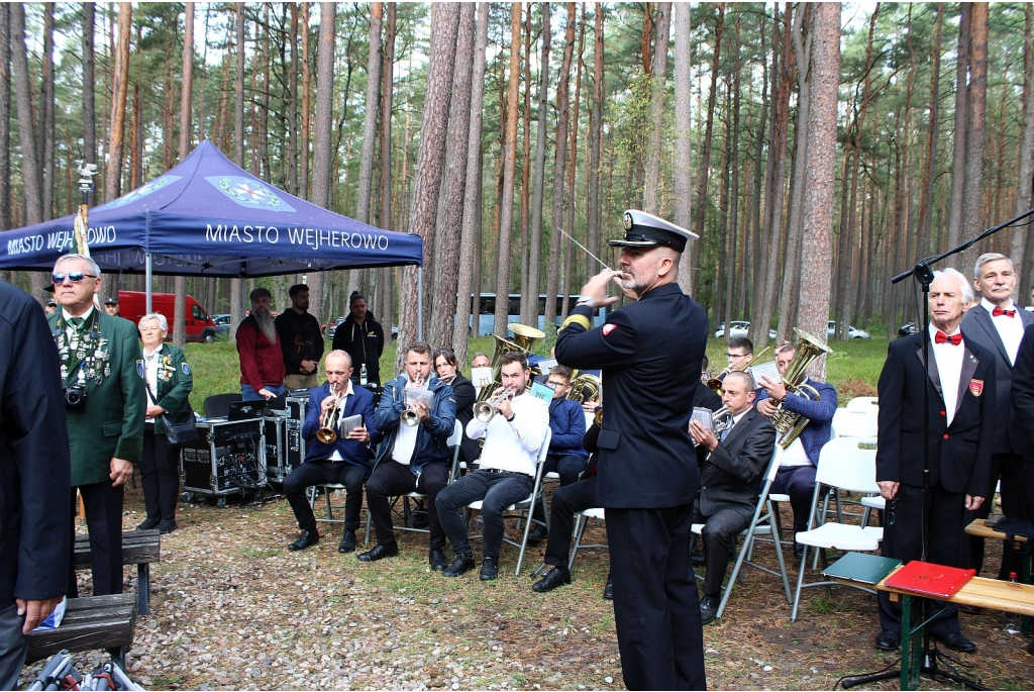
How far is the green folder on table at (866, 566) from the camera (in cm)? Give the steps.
Edges: (823, 572), (900, 560)
True span ≈ 37.3 cm
Apparent span = √((900 - 823)² + (572 - 560)²) = 78 px
Focal length ≈ 730 px
Depth = focal length × true span / apparent span = 730 × 37.3 / 78 = 349.1 cm
